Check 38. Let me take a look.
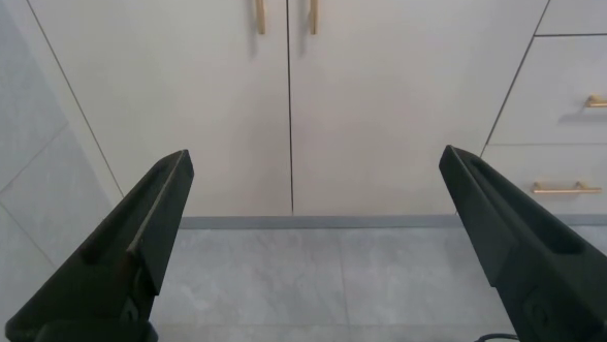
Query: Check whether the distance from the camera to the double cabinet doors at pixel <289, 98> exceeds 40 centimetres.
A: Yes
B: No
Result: A
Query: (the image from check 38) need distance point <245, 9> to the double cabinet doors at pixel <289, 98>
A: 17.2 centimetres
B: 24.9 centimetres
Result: A
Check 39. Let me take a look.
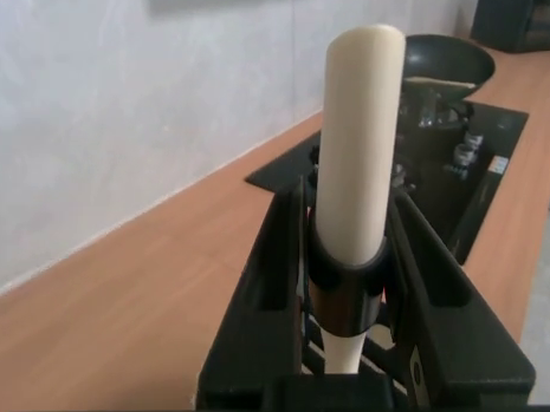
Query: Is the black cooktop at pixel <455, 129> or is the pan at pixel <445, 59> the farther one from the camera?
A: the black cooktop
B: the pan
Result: B
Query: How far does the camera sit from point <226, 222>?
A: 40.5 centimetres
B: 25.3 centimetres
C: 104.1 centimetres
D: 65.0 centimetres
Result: D
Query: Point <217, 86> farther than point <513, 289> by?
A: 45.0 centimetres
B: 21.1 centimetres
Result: B
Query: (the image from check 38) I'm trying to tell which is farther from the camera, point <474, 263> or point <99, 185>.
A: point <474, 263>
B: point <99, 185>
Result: A
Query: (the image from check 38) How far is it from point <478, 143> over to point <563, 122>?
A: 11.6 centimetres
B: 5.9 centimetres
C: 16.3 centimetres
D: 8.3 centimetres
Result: C
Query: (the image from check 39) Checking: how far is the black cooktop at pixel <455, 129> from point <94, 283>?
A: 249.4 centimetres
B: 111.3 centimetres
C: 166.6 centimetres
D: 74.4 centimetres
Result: D
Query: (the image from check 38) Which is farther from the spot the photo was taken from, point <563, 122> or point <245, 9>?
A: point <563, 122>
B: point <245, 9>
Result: A
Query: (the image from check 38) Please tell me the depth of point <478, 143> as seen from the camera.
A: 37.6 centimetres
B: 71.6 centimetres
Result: B
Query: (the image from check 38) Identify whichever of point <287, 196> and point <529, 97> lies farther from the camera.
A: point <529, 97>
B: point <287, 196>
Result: B
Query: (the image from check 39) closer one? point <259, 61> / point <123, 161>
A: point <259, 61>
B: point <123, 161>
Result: B
